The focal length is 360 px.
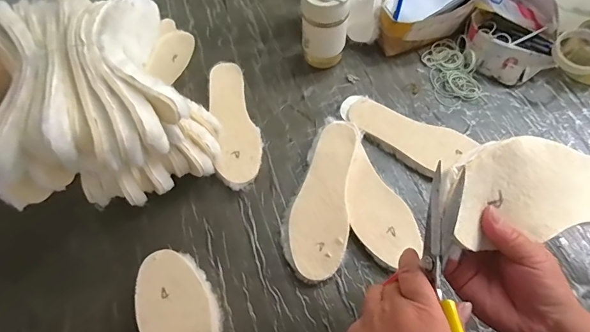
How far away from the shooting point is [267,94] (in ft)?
2.271

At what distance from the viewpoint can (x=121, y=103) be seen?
1.356 feet

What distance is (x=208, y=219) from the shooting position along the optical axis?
23.18 inches

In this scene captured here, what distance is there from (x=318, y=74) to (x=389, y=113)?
0.166m

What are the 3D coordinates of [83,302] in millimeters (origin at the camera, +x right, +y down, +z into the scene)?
(-308, 199, 526)

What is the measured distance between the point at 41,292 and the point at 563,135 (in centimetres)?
88.0

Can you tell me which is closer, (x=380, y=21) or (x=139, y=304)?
(x=139, y=304)

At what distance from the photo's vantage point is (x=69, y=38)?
43.4cm

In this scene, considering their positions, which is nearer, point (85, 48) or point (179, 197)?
point (85, 48)

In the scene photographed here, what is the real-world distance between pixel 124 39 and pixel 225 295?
0.376 m

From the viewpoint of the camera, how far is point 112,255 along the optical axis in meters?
0.559

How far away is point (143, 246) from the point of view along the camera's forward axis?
1.861 ft

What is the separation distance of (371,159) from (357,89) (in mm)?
151

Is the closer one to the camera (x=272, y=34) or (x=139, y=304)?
(x=139, y=304)

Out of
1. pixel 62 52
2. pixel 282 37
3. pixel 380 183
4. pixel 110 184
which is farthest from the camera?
pixel 282 37

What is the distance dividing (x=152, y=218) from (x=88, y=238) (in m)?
0.101

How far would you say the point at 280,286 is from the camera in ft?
1.752

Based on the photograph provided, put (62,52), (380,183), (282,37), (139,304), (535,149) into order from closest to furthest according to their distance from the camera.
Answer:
(535,149)
(62,52)
(139,304)
(380,183)
(282,37)

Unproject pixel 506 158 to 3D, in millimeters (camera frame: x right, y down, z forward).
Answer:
(167, -6, 285)

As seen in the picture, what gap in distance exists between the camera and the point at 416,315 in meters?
0.239

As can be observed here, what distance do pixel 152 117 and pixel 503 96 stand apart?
0.611m

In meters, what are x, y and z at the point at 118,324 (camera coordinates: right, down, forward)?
(-0.251, 0.225, 0.513)

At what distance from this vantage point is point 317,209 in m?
0.563
